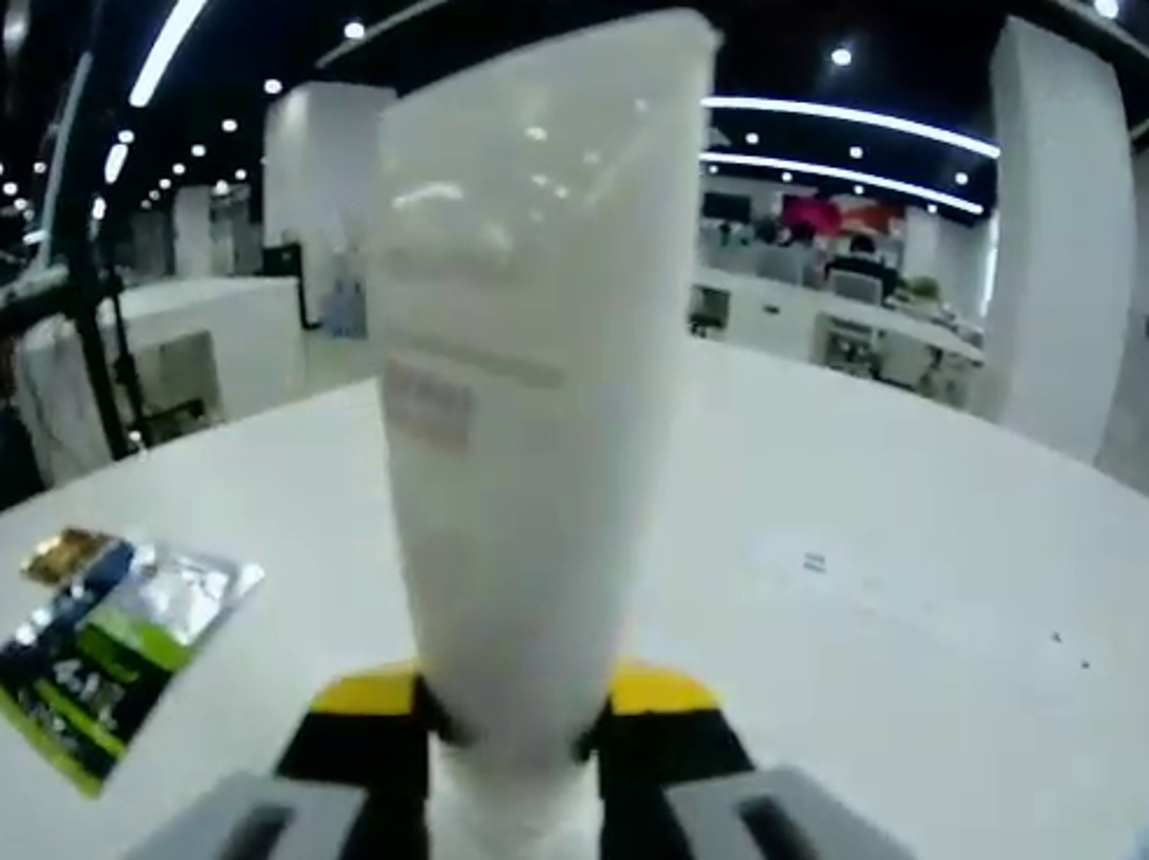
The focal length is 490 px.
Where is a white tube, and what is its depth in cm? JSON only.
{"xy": [530, 250], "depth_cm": 4.5}
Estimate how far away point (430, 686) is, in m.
0.089
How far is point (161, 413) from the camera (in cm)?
167.0
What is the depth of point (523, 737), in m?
0.078
